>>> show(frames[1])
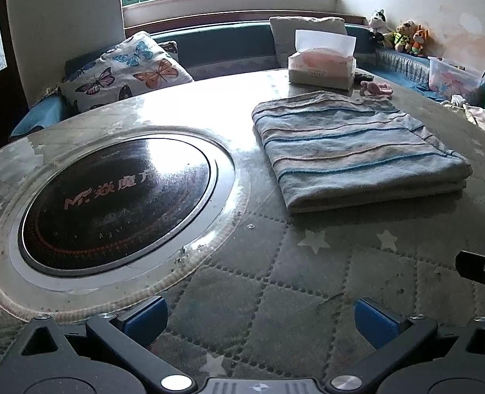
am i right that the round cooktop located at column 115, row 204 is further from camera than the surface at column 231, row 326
yes

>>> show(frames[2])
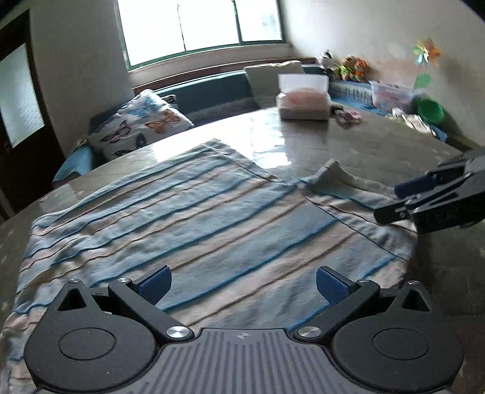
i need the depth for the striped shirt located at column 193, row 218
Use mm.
approximately 260 mm

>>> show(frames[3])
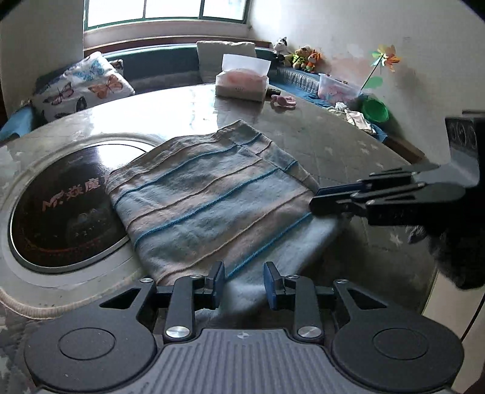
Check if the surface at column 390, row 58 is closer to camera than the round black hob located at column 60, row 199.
no

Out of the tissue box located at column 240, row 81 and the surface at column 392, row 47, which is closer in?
the tissue box located at column 240, row 81

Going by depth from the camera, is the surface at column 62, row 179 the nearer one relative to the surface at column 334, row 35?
yes

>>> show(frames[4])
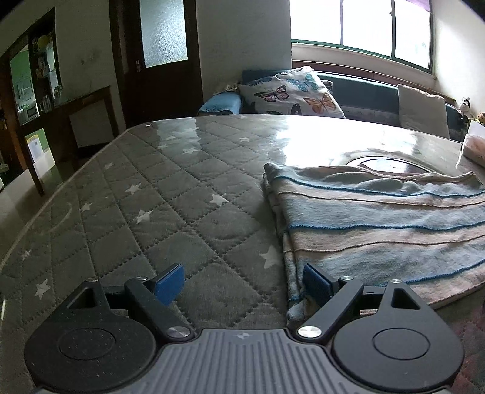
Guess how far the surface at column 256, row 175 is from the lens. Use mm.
approximately 295 mm

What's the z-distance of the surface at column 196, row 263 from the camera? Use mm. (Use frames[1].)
approximately 203 mm

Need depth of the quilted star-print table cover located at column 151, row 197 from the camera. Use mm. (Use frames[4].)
approximately 267 mm

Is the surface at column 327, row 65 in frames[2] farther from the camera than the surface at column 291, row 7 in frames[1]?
no

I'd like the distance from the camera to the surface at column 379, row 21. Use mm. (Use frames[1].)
approximately 1952 mm

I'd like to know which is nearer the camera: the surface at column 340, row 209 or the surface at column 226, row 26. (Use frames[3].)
the surface at column 340, row 209

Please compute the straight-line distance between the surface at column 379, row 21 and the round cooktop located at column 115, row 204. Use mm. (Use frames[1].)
approximately 2596 mm

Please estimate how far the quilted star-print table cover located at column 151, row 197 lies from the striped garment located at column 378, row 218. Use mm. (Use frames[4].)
approximately 267 mm

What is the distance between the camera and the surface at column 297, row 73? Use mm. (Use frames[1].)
approximately 530 mm

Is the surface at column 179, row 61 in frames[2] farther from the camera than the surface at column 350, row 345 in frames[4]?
yes

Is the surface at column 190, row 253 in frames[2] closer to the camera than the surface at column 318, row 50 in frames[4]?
yes

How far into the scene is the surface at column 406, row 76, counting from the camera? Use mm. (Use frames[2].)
approximately 1296 mm

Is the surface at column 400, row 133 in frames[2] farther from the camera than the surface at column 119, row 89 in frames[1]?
no

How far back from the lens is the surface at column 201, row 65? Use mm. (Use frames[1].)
approximately 1771 mm

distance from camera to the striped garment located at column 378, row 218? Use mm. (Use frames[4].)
approximately 210 mm

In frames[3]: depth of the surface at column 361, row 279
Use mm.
approximately 192 mm

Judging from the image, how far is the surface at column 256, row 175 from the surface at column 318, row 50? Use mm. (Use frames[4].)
approximately 2465 mm

